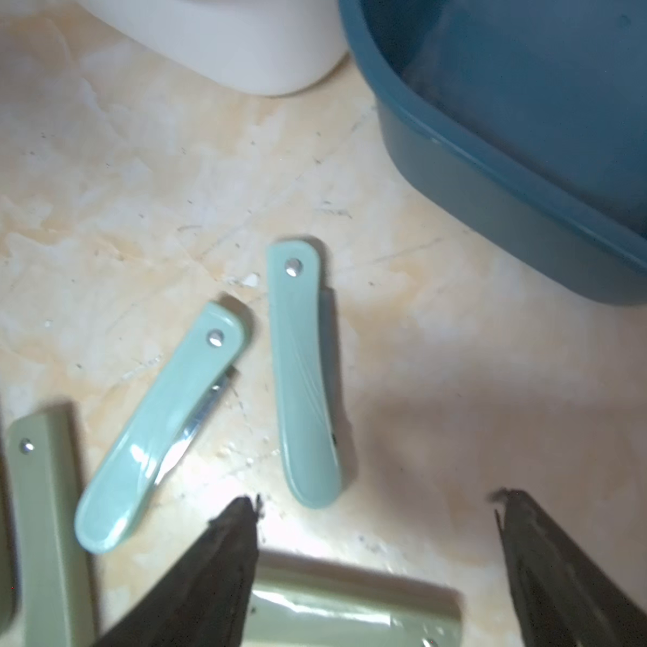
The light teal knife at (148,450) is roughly 23 millimeters across.
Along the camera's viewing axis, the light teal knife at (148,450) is 140 millimeters out.
